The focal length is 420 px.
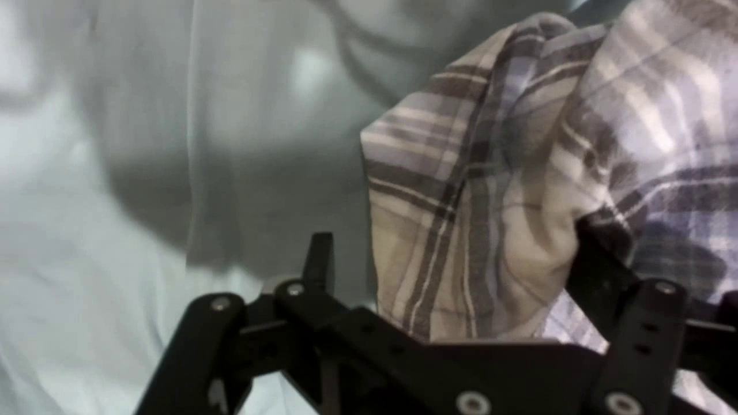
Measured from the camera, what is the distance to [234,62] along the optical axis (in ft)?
0.67

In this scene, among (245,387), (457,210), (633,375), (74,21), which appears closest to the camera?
(633,375)

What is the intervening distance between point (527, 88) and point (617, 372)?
10.8cm

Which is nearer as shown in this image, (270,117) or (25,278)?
(270,117)

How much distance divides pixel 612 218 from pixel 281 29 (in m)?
0.16

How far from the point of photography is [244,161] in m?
0.22

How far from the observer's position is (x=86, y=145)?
22.9 centimetres

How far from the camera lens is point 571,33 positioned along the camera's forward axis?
0.16 m

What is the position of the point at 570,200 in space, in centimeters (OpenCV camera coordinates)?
(5.9, -0.2, 12.6)

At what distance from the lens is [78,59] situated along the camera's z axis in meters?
0.21

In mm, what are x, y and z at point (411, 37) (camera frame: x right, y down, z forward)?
(18, -77, 190)

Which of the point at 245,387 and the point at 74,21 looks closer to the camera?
the point at 245,387

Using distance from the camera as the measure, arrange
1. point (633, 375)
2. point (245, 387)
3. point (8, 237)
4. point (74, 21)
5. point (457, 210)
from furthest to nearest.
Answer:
point (8, 237) > point (74, 21) > point (457, 210) > point (245, 387) > point (633, 375)

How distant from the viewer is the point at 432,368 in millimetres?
78

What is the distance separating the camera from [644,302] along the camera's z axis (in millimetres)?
108

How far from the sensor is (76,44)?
0.692 ft

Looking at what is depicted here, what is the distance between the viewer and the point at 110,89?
0.22m

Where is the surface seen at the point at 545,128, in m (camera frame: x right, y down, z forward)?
(0.062, -0.029, 0.151)

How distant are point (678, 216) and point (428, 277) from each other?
3.38 inches

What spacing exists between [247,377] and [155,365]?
0.661ft

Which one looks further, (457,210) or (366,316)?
(457,210)

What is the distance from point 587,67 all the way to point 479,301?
0.287ft

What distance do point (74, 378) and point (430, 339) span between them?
10.31 inches
